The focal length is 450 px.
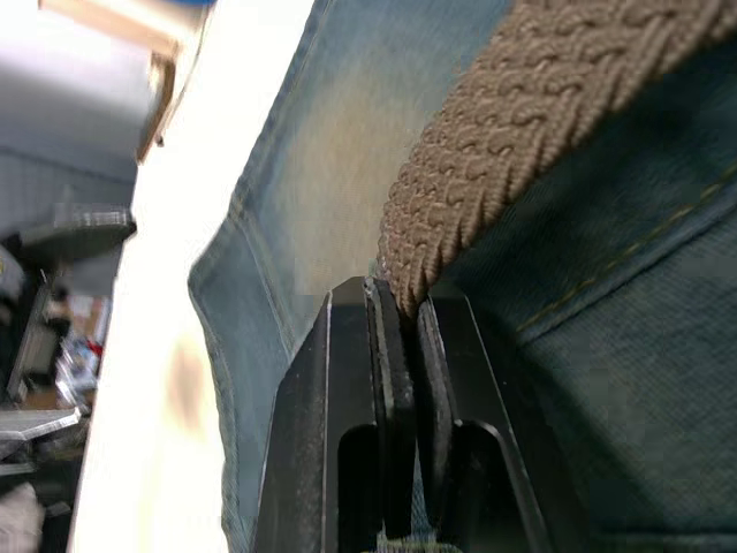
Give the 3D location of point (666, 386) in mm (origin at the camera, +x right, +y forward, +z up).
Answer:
(46, 68, -17)

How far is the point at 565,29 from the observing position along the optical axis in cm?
6.4

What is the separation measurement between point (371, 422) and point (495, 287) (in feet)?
0.146

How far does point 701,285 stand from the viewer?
0.066 m

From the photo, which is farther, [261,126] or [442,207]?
[261,126]

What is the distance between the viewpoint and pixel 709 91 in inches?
2.52

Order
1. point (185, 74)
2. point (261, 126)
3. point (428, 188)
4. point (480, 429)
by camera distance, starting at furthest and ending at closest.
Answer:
point (185, 74) > point (261, 126) > point (428, 188) > point (480, 429)

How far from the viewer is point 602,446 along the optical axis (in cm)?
7.3

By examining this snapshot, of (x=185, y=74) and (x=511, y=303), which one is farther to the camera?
(x=185, y=74)

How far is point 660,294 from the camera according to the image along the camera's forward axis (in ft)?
0.230

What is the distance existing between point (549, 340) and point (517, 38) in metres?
0.052

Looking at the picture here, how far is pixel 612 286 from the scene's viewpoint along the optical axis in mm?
75

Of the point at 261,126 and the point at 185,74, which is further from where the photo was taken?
the point at 185,74

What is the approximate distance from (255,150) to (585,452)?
0.277 metres

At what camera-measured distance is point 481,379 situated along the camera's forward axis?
0.206 ft

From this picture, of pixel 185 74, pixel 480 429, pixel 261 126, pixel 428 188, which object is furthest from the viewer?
pixel 185 74

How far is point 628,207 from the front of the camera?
74mm

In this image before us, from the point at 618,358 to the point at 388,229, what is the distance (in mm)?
47

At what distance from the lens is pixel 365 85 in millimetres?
191

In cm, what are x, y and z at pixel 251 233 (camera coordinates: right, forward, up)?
(-6.8, 27.1, 2.5)

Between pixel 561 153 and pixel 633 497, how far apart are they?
0.176 ft

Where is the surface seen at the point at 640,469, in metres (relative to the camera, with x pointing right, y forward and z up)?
(0.043, 0.069, -0.030)
